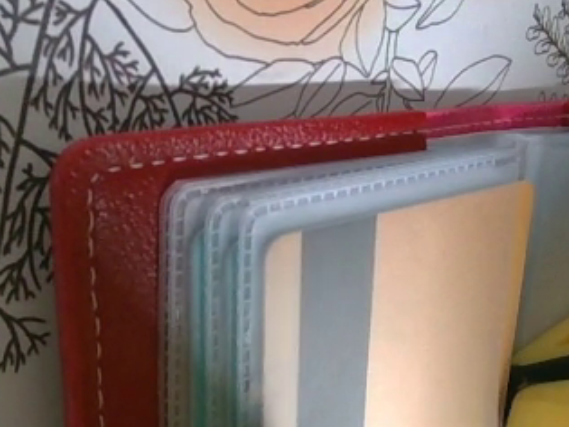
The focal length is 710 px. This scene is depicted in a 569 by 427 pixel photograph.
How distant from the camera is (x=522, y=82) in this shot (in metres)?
0.130

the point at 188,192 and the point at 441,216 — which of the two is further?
the point at 441,216

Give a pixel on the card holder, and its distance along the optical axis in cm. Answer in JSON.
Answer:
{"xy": [112, 315], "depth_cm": 7.8}

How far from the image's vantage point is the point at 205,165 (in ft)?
0.272

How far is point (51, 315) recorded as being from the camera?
0.081 meters

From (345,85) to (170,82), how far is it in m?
0.029

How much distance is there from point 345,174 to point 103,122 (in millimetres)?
31

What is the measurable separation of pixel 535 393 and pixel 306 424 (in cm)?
4.7

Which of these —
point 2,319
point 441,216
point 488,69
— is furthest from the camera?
point 488,69

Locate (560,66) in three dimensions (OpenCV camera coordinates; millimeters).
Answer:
(52, -28, 136)

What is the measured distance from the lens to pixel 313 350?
0.092 m

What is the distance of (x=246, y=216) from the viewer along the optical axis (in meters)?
0.080

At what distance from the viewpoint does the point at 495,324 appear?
117mm

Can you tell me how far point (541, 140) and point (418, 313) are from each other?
0.125ft

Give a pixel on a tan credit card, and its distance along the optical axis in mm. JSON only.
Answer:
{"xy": [441, 333], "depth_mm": 109}

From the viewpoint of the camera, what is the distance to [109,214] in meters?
0.076

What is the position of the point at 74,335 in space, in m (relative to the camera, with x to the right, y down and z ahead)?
(-0.023, 0.013, 0.076)

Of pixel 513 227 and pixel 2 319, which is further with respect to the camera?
pixel 513 227

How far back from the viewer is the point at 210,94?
88 mm
